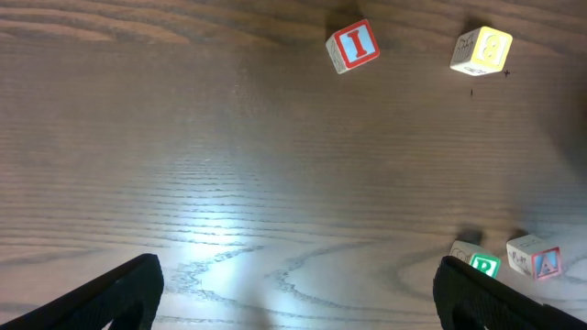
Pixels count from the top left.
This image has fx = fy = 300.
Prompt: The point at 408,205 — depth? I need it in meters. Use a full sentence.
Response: From where the picture was taken, the point at 408,205 is about 0.290 meters away.

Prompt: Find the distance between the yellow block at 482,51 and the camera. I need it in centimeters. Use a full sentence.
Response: The camera sees the yellow block at 482,51 at a depth of 24.2 centimeters.

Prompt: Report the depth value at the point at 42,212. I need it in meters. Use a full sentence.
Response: Seen from the camera, the point at 42,212 lies at a depth of 0.257 meters.

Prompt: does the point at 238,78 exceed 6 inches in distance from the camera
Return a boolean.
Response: True

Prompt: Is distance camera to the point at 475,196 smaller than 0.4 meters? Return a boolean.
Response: True

